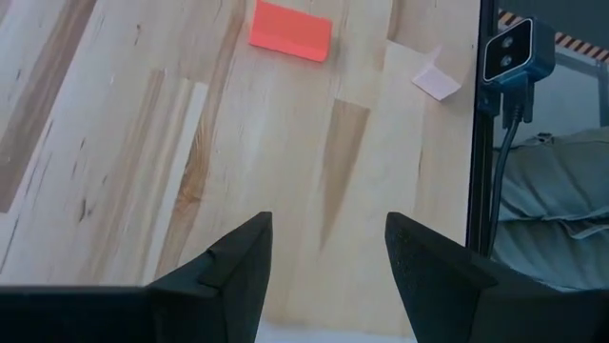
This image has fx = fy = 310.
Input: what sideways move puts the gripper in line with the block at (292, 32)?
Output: That's 2.1 centimetres left.
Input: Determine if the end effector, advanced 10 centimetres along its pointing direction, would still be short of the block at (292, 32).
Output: yes
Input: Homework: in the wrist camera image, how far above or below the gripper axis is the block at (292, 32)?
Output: Nudge it 7.6 centimetres up.
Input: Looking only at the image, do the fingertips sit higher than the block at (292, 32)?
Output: No.
